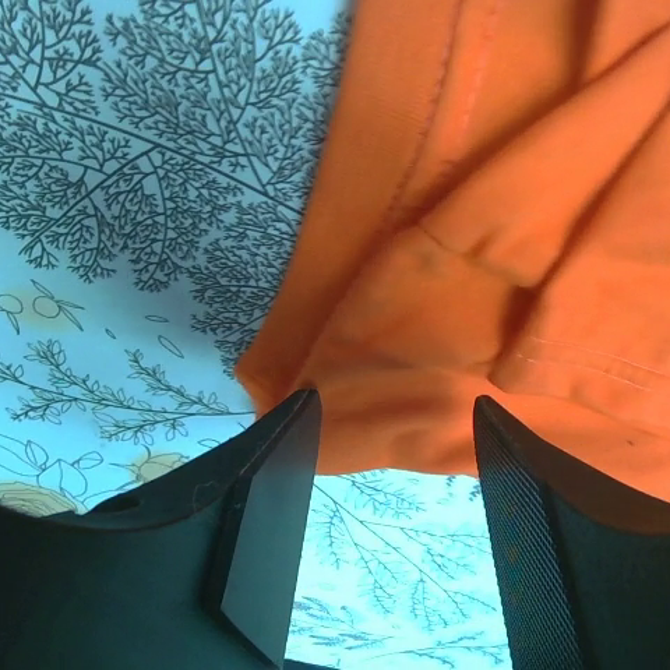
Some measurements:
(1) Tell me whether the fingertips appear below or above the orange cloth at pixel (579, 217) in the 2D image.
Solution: In the 2D image, the fingertips are below the orange cloth at pixel (579, 217).
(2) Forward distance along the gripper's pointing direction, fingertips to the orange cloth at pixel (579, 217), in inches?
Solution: The orange cloth at pixel (579, 217): 1.0 inches.
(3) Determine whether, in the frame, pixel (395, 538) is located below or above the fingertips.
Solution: Pixel (395, 538) appears below the fingertips in the frame.
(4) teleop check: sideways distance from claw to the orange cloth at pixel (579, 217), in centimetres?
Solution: Around 4.5 centimetres to the right.
